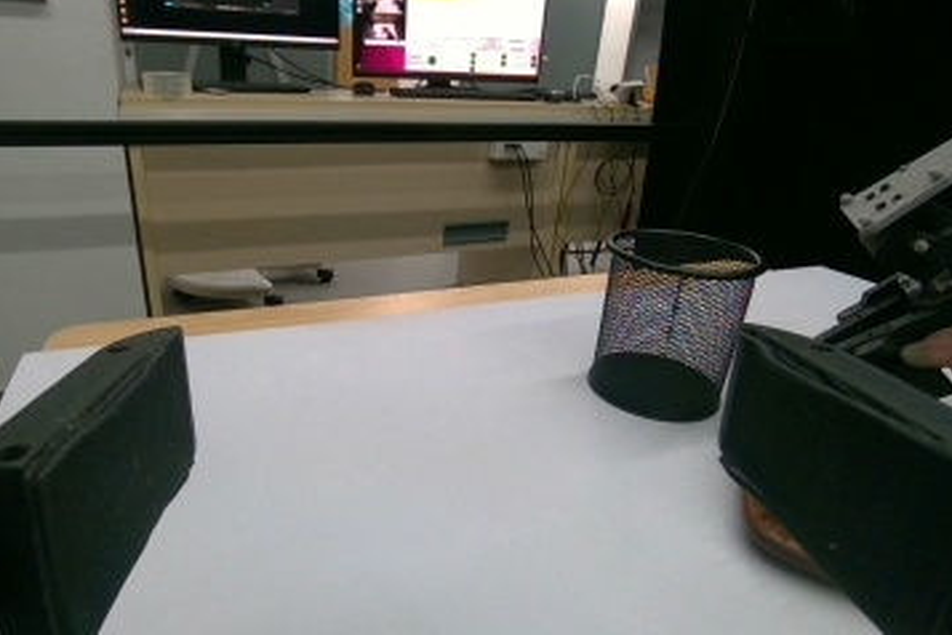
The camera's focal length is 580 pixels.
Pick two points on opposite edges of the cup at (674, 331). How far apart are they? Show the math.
Real size ≈ 12.6 cm
Edge pixels: (662, 420), (688, 233)
Size in the image = √((688 - 662)² + (420 - 233)²) = 189 px
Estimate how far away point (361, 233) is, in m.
1.584
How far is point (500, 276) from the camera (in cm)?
202.3
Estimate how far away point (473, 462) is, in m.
0.309
